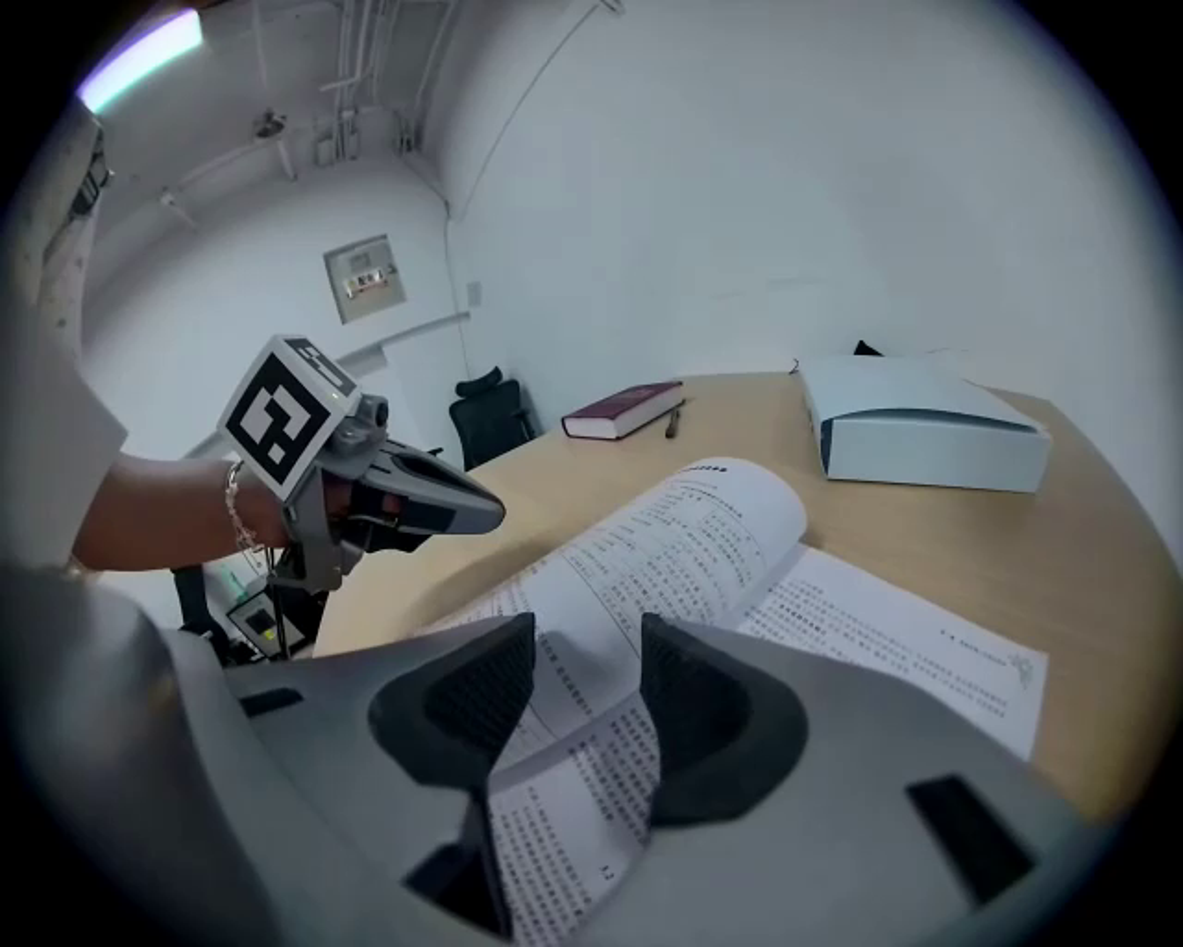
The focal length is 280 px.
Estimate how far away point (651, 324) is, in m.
0.842
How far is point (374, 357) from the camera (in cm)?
151.8
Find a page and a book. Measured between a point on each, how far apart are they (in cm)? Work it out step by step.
Page: pixel (832, 609), depth ≈ 11.0 cm
Book: pixel (631, 409), depth ≈ 47.0 cm
Gap in the image plane ≈ 19.3 cm
Depth gap = 47.0 - 11.0 = 36.0 cm
Straight-line distance = √(gap in the image plane² + depth gap²) = √(19.3² + 36.0²) = 40.8 cm
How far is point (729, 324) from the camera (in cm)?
65.4
